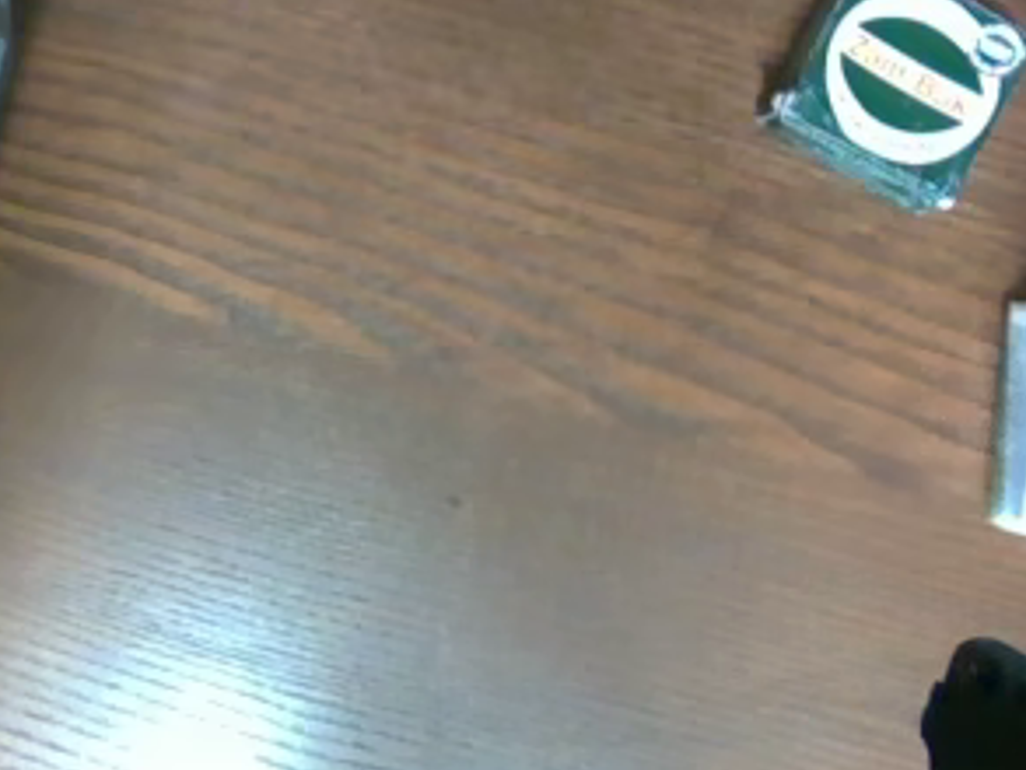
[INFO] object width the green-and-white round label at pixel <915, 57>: 0.056 metres
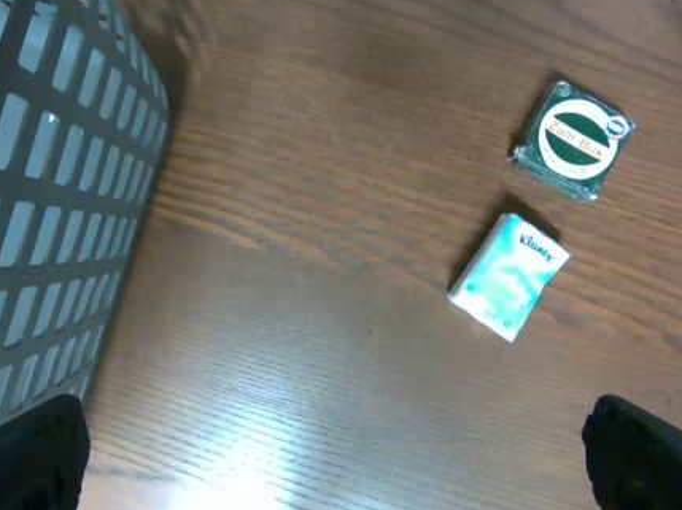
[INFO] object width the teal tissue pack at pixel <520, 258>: 0.049 metres
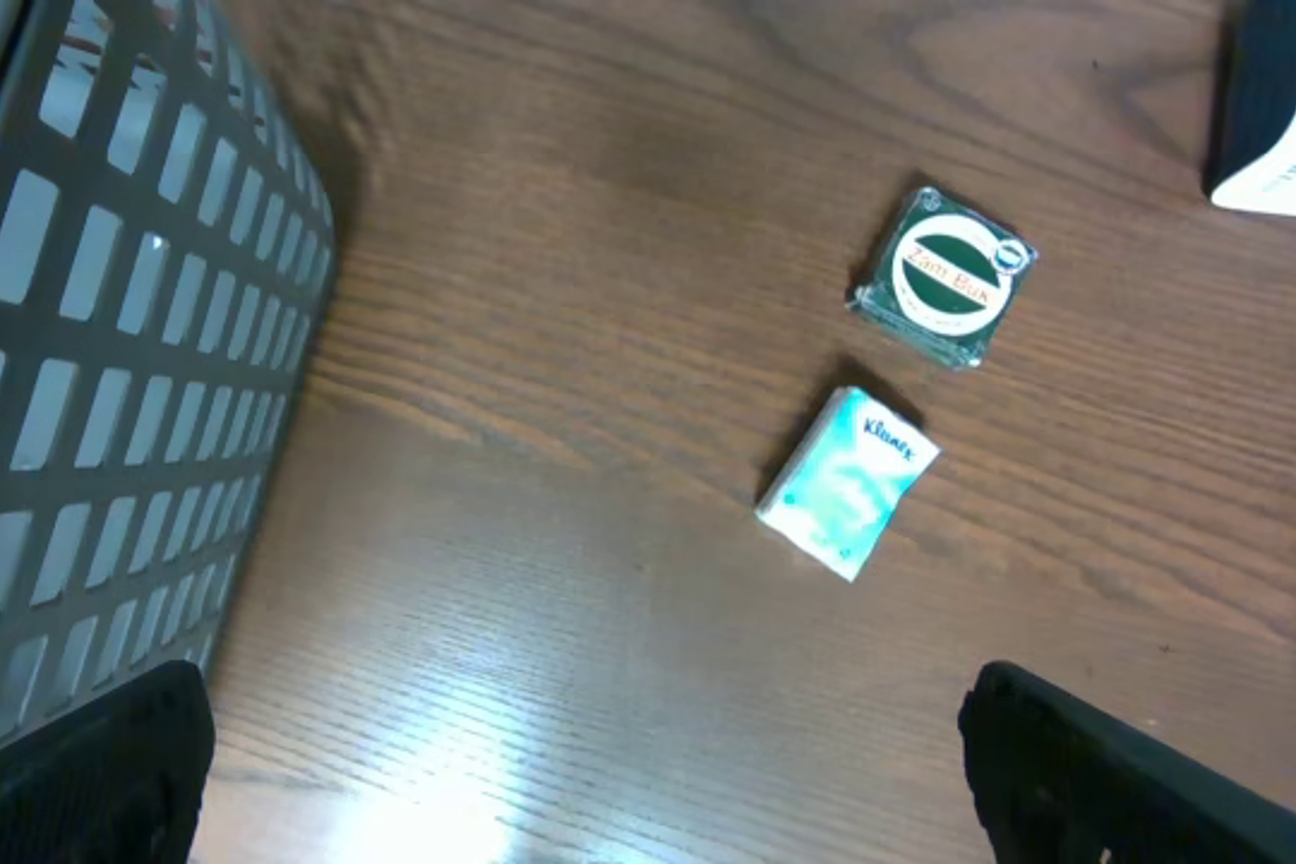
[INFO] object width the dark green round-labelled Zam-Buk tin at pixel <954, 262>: 0.063 metres
